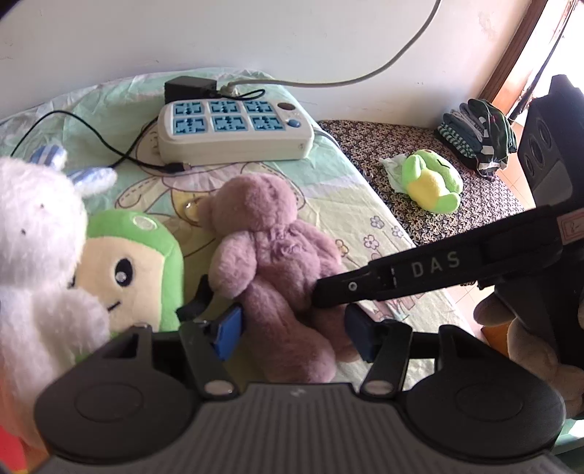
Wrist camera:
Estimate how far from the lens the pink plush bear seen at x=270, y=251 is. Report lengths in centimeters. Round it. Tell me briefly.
Around 16 cm.
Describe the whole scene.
A black gripper reaches toward a dusty pink stuffed animal lying on a patterned, light green cloth. A pale plush and a green-hooded plush sit to the left, and a pale device with blue sections and cables lies behind. Another green toy and some dark folded fabric rest on a speckled surface at the upper right.
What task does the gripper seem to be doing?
Picking up a stuffed toy
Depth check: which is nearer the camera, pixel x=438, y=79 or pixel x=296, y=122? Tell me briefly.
Pixel x=296, y=122.
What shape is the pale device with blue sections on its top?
Rectangular with rounded corners
